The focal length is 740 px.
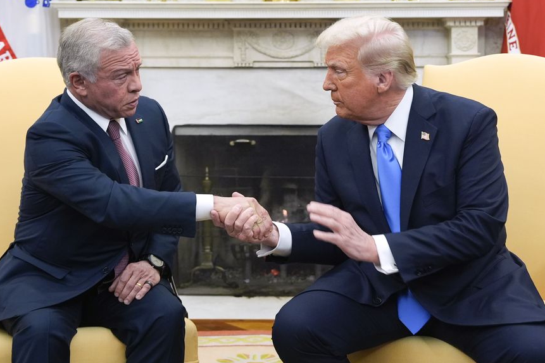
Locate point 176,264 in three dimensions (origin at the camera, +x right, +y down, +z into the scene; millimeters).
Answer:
(-528, 460, 4069)

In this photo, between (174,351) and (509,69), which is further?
(509,69)

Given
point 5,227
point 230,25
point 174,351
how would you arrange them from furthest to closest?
point 230,25, point 5,227, point 174,351

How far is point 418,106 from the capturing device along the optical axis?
6.65 feet

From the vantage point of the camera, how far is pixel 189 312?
12.3ft

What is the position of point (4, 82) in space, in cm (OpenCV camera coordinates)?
(-90, -33, 246)

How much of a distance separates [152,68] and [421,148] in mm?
2320

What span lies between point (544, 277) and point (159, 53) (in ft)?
7.98

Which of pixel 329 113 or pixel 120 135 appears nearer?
pixel 120 135

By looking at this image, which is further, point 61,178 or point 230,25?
point 230,25

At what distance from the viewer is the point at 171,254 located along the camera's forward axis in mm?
2157

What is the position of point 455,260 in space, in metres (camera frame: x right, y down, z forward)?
(0.46, 0.20, 1.86)

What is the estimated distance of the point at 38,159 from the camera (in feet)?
6.38

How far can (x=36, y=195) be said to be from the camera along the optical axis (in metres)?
2.00

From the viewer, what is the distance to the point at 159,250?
2.12 metres

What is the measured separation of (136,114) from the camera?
223 cm

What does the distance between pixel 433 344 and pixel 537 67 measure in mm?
1045

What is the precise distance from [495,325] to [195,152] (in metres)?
2.48

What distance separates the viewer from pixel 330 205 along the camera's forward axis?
2.02 metres

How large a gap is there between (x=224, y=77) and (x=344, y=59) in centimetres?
201

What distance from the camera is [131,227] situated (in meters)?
1.91

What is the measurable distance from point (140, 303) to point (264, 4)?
217 cm

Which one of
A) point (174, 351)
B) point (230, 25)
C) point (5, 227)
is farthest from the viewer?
point (230, 25)
